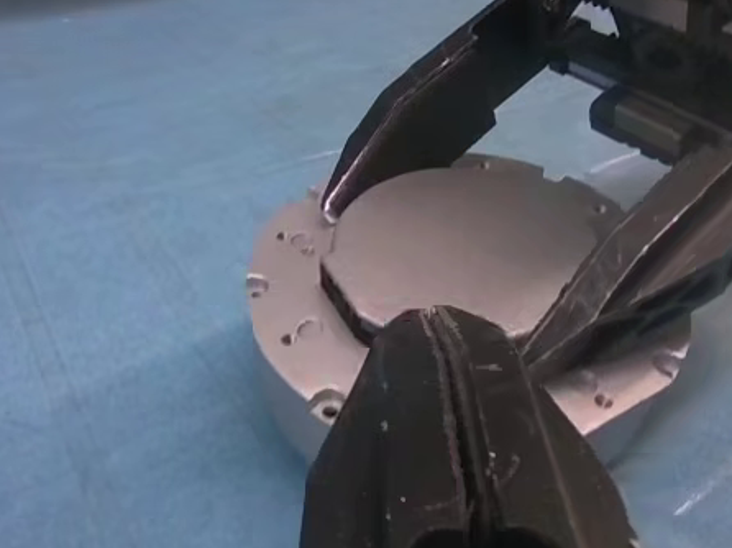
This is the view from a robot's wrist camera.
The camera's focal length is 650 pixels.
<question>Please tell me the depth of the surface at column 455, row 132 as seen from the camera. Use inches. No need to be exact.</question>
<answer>~6 inches</answer>
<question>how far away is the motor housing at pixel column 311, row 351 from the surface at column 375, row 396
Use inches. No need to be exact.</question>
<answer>~2 inches</answer>
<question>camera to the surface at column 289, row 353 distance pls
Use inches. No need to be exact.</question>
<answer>~5 inches</answer>
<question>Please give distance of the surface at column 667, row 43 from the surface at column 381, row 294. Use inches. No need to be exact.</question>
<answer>~3 inches</answer>
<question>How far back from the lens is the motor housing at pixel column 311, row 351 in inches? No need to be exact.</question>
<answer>~5 inches</answer>
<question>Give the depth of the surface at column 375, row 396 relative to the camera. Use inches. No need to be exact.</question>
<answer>~3 inches</answer>
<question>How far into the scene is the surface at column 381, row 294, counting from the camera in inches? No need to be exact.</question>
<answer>~5 inches</answer>
